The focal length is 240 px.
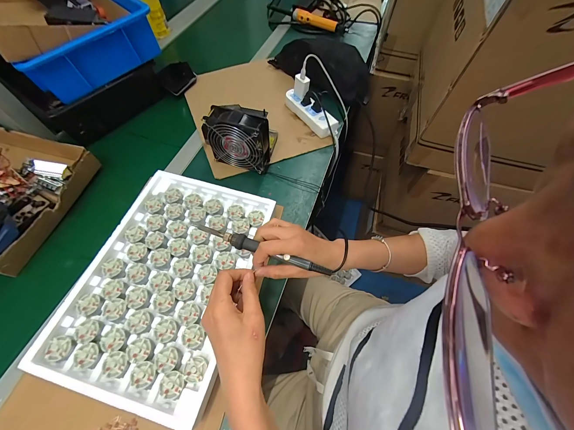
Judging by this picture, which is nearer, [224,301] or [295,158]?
[224,301]

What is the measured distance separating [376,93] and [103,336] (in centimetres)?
94.9

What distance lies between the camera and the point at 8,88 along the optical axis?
0.488m

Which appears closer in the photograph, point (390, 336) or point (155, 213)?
point (390, 336)

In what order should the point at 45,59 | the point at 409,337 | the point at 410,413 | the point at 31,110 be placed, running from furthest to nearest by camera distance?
the point at 31,110 > the point at 45,59 > the point at 409,337 > the point at 410,413

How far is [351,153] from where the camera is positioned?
44.26 inches

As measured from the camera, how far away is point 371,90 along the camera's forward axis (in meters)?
0.816

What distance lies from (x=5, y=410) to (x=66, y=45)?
61.0cm

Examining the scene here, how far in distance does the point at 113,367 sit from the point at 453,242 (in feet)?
1.706

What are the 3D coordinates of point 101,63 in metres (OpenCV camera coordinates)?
(-0.389, -0.320, 0.512)

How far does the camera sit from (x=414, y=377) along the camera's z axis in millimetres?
223

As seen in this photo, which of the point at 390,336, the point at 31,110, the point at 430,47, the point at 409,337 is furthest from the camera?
the point at 430,47

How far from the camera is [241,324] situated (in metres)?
0.272

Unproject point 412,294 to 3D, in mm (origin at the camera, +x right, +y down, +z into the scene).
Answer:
(321, 204, 624)

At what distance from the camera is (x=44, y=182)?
0.481 metres

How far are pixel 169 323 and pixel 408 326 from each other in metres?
0.319

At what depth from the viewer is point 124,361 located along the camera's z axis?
0.332 metres

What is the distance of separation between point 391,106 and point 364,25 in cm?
33.0

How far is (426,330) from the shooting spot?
0.245m

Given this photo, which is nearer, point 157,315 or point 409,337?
point 409,337

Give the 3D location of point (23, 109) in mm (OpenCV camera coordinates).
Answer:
(-565, -227, 523)

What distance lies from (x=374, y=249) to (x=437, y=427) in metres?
0.231

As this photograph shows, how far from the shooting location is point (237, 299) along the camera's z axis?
33.0cm
